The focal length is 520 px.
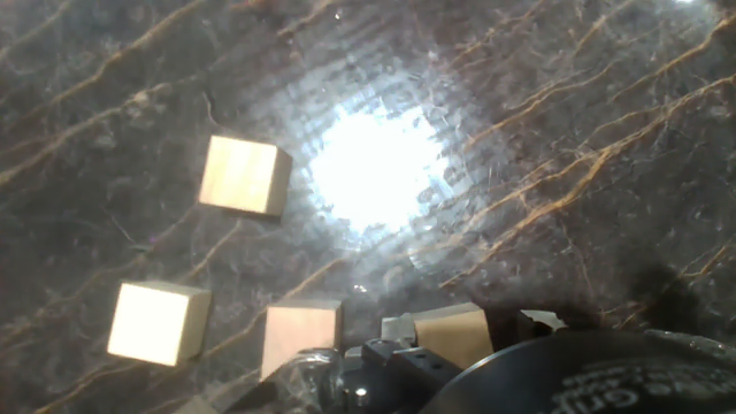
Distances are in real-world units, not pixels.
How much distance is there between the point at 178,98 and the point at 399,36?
11.3 centimetres

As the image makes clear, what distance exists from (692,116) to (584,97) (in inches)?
2.02

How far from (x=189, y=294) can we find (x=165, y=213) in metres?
0.05

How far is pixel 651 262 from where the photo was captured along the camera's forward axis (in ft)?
0.80

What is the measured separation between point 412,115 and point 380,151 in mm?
23

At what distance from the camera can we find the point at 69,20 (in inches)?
10.33

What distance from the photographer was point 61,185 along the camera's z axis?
25.7 cm

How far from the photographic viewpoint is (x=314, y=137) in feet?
0.83

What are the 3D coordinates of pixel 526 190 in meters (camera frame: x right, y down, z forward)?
(0.072, -0.010, 0.249)

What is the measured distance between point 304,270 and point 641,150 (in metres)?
0.17

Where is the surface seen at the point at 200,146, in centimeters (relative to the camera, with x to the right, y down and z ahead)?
(-8.6, -3.1, 25.6)

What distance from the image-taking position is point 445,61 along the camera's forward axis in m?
0.26

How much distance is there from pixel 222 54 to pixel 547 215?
177mm

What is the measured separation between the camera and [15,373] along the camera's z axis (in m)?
0.25

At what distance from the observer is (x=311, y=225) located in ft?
0.83

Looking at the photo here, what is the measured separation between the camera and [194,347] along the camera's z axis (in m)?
0.24

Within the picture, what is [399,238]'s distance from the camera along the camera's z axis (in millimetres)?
250

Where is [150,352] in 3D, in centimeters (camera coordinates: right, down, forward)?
(-9.5, 6.0, 22.0)
